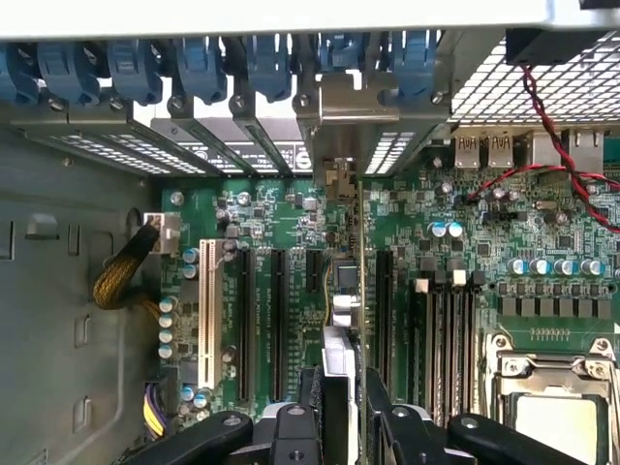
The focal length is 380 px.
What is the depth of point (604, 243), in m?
0.217
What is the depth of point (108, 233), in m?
0.196
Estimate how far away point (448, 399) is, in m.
0.219
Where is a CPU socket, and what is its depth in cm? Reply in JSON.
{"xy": [558, 407], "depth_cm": 21.1}
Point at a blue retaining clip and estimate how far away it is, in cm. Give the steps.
Pixel: (262, 64)
Edges: (249, 70), (289, 66)
Apparent size = √((289 − 249)² + (70 − 66)²) = 40 px
True size ≈ 1.1 cm
Depth = focal length × true size / apparent size = 380 × 1.1 / 40 = 10.5 cm
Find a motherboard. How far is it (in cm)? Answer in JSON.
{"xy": [292, 222], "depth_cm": 23.1}
